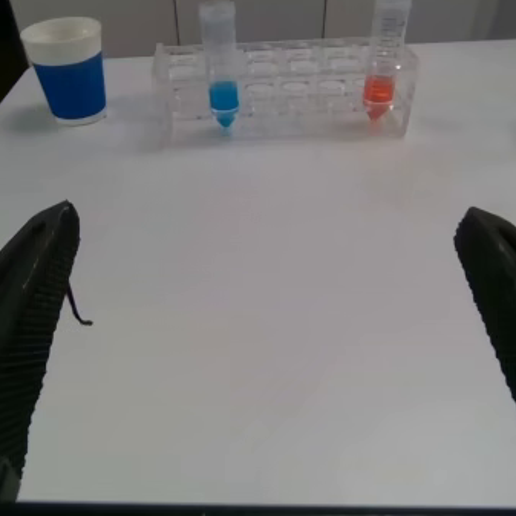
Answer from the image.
How wide is the blue paper cup at column 62, row 40 from the gripper's point of view? Roughly is fine. Answer: Roughly 6 cm.
What length does the blue paper cup at column 62, row 40 have? Roughly is fine. Answer: 11 cm.
Where along the depth axis is the blue paper cup at column 62, row 40, counting from the camera? Roughly is fine. Answer: The camera is 46 cm from the blue paper cup at column 62, row 40.
